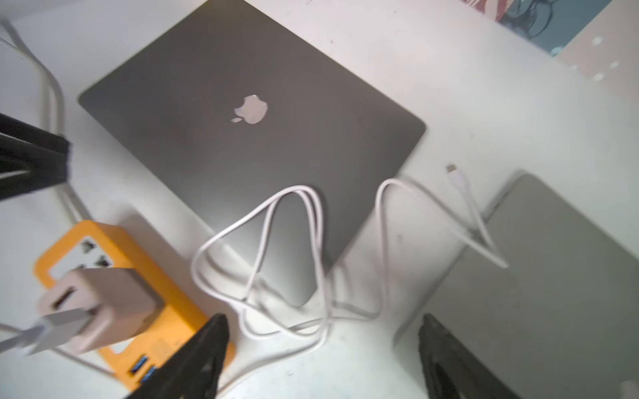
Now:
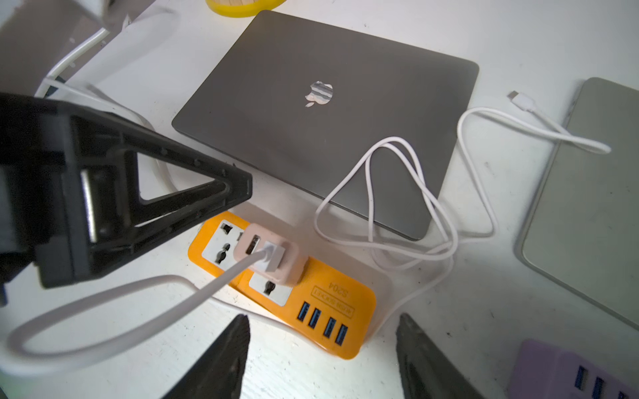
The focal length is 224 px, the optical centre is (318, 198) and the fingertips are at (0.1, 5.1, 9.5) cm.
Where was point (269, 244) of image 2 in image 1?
[81, 304]
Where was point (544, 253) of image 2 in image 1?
[415, 356]
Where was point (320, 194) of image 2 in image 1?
[214, 229]
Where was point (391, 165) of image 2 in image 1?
[296, 216]
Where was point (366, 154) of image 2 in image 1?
[274, 196]
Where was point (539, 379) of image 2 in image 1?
out of view
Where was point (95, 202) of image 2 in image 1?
out of view
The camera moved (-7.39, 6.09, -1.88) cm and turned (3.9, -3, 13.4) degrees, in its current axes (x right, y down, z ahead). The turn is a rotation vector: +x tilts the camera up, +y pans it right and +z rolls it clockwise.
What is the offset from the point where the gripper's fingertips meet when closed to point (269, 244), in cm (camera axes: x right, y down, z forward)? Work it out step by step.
Same point in image 1: (81, 304)
Lens distortion: small
Without the rotation = (81, 304) rotated by (-3.9, 3, -13.4) degrees = (127, 369)
Shift in x = 127 - 269 = -142 px
Pixels from centre = 127 - 318 = -191 px
Depth = (focal length * move right - pixels from centre * move ahead) / shift = (224 * (-7.39) - (-191) * (-1.88)) / (-142) = (-1655.36 - 359.08) / (-142) = -2014.44 / (-142) = 14.2 cm
Right of the camera ≈ -3.1 cm
Down from the camera ≈ 2.7 cm
From the fingertips = (right, down, depth) - fingertips = (-3.1, 2.7, 14.2) - (0.1, 5.1, 9.5) = (-3.2, -2.4, 4.7) cm
Between the fingers? no
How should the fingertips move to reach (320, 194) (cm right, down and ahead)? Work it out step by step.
Same point in image 1: (214, 229)
Lens distortion: small
Without the rotation = (214, 229) rotated by (-3.9, 3, -13.4) degrees = (238, 266)
Shift in x = 238 - 320 = -82 px
Pixels from centre = 238 - 318 = -80 px
Depth = (focal length * move right - pixels from centre * move ahead) / shift = (224 * (-7.39) - (-80) * (-1.88)) / (-82) = (-1655.36 - 150.4) / (-82) = -1805.76 / (-82) = 22.0 cm
Right of the camera = (x - centre x) * depth / focal length = (320 - 318) * 22.0 / 224 = 0.2 cm
Down from the camera = (y - centre y) * depth / focal length = (194 - 198) * 22.0 / 224 = -0.4 cm
From the fingertips = (right, down, depth) - fingertips = (0.2, -0.4, 22.0) - (0.1, 5.1, 9.5) = (0.1, -5.5, 12.5) cm
Between the fingers? no
